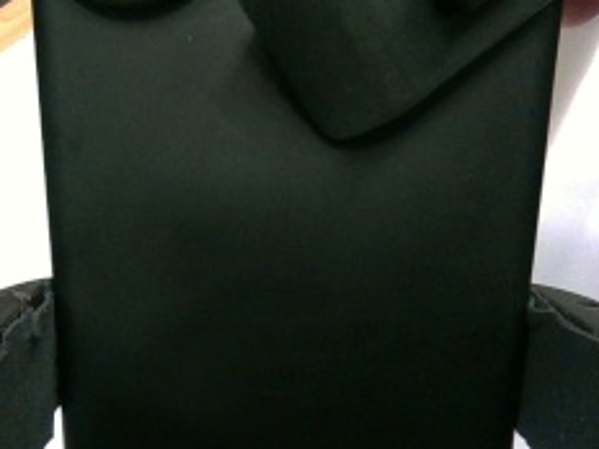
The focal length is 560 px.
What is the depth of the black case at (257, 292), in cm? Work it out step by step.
Actual size ≈ 6.9 cm
Edges: (55, 289), (525, 297)
Apparent size = √((525 - 55)² + (297 - 289)²) = 470 px
Depth = focal length · actual size / apparent size = 560 · 6.9 / 470 = 8.2 cm
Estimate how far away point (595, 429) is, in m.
0.072
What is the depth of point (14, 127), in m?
0.357
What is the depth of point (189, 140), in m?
0.077
